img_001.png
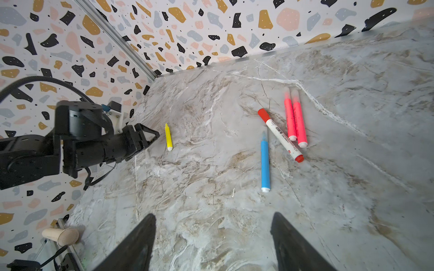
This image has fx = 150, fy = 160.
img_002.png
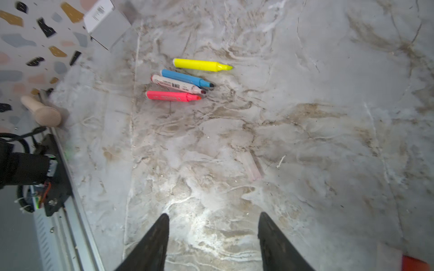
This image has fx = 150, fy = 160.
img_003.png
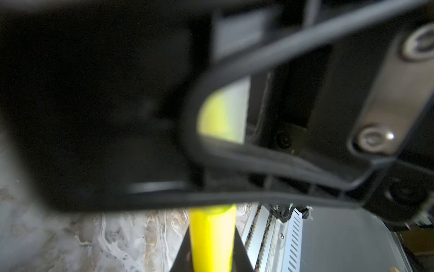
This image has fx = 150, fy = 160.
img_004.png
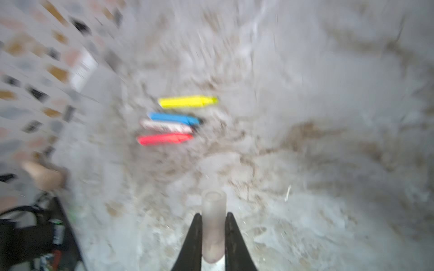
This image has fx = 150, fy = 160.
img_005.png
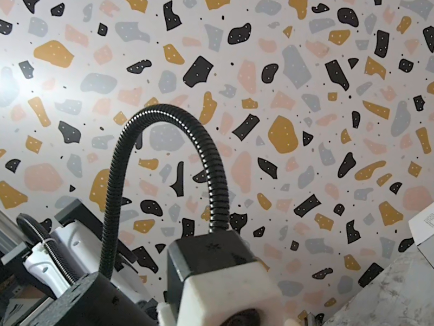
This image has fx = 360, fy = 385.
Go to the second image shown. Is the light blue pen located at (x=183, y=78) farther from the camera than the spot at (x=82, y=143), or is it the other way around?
The spot at (x=82, y=143)
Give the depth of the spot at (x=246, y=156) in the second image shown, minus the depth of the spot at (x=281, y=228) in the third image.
-10.5 cm
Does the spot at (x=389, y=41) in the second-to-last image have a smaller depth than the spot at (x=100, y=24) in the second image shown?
Yes
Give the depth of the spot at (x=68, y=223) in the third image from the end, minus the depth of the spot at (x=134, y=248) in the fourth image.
-8.8 cm
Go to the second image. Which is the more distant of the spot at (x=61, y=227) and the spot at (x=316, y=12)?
The spot at (x=61, y=227)
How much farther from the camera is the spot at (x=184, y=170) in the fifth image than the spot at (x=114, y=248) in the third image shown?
56.1 cm
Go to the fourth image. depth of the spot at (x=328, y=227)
15.9 cm
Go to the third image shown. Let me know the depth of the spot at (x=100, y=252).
17.1 cm
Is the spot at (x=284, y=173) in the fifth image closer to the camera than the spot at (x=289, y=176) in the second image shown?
No
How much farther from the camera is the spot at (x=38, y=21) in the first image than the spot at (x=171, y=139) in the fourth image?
26.3 cm
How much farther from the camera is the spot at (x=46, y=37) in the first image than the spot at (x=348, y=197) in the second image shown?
37.7 cm
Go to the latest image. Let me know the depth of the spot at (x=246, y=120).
70.9 cm
